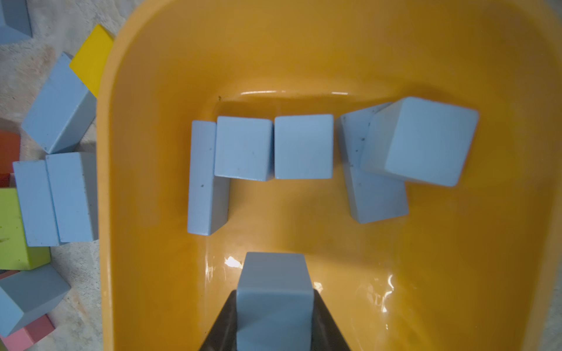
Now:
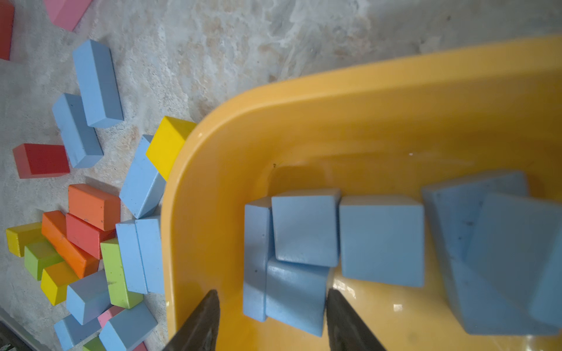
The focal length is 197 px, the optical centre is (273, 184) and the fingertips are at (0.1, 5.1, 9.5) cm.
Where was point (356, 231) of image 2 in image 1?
[286, 138]
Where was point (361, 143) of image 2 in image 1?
[294, 81]
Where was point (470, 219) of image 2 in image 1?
[363, 136]
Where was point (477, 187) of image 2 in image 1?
[368, 112]
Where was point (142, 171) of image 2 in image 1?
[59, 93]
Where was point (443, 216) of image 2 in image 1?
[346, 134]
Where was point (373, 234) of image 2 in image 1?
[298, 139]
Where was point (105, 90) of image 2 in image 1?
out of view
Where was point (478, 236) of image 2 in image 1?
[366, 145]
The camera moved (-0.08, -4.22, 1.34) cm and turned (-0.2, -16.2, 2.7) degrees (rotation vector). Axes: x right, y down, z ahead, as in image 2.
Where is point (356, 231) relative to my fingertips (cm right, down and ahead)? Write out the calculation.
Match in image 1: (286, 138)
Lens distortion: small
Without the rotation = (286, 138) rotated by (0.2, 16.2, -2.7) degrees = (342, 133)
Disparity in y = 133 - 231 = -98 px
Pixels from centre = 133 - 184 = -51 px
Depth = (focal length × move down - pixels from centre × move ahead) / disparity = (197 × (-4.22) - (-51) × 1.34) / (-98) = (-831.34 - (-68.34)) / (-98) = -763 / (-98) = 7.8 cm
Right of the camera ≈ 3.3 cm
Down from the camera ≈ 1.7 cm
From the fingertips = (right, down, depth) - fingertips = (3.3, 1.7, 7.8) - (0.1, 5.1, 9.5) = (3.2, -3.4, -1.7) cm
Between the fingers? no
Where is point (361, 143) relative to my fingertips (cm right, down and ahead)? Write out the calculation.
Match in image 1: (294, 81)
Lens distortion: small
Without the rotation = (294, 81) rotated by (0.2, 16.2, -2.7) degrees = (348, 70)
Disparity in y = 70 - 143 = -73 px
Pixels from centre = 70 - 184 = -114 px
Depth = (focal length × move down - pixels from centre × move ahead) / disparity = (197 × (-4.22) - (-114) × 1.34) / (-73) = (-831.34 - (-152.76)) / (-73) = -678.58 / (-73) = 9.3 cm
Right of the camera = (x - centre x) × depth / focal length = (361 - 273) × 9.3 / 197 = 4.2 cm
Down from the camera = (y - centre y) × depth / focal length = (143 - 184) × 9.3 / 197 = -1.9 cm
From the fingertips = (right, down, depth) - fingertips = (4.2, -1.9, 9.3) - (0.1, 5.1, 9.5) = (4.1, -7.0, -0.2) cm
Between the fingers? no
